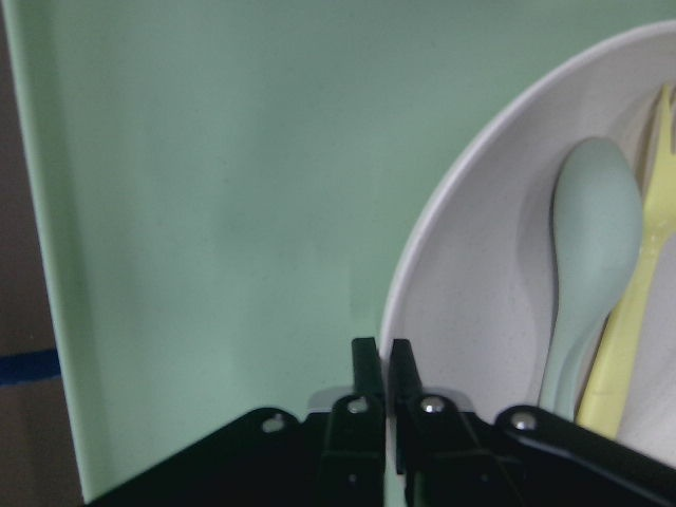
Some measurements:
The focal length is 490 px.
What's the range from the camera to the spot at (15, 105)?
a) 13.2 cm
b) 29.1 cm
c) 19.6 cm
a) 13.2 cm
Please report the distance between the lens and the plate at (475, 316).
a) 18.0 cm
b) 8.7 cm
a) 18.0 cm
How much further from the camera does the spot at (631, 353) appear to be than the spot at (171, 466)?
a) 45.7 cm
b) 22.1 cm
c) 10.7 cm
c) 10.7 cm
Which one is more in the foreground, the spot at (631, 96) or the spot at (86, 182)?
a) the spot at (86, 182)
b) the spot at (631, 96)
a) the spot at (86, 182)
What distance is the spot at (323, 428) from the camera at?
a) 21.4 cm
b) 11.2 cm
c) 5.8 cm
b) 11.2 cm
